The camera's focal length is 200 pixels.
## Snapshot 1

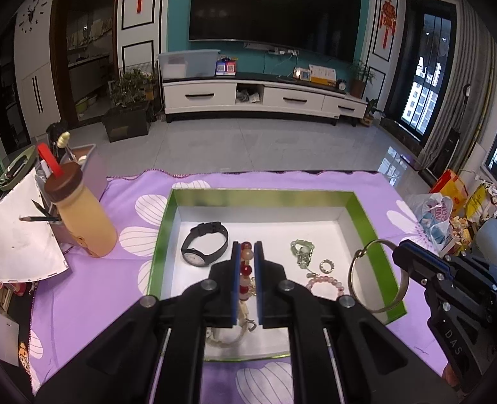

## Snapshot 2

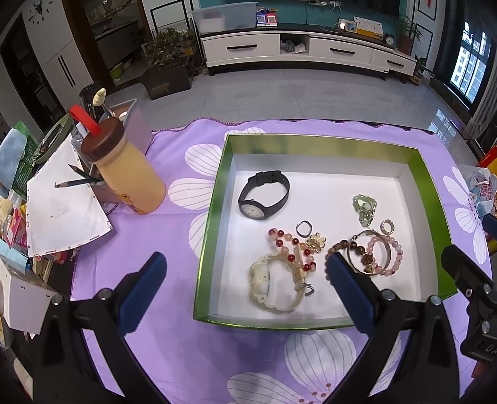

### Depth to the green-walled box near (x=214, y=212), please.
190 mm.

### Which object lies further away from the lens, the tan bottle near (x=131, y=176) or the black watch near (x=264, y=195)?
The black watch.

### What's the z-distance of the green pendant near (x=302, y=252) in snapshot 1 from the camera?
278 mm.

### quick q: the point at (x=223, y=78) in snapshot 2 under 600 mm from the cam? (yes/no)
No.

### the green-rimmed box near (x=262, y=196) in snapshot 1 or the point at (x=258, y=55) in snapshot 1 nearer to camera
The green-rimmed box near (x=262, y=196) in snapshot 1.

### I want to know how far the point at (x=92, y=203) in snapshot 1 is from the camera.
208 mm.

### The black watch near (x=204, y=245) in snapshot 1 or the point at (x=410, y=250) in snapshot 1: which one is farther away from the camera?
The black watch near (x=204, y=245) in snapshot 1.

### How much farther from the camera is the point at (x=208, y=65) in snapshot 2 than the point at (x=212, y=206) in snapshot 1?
1030 mm.

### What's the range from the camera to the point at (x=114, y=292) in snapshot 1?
206 mm.

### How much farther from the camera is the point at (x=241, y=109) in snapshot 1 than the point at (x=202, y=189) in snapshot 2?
1293 mm.

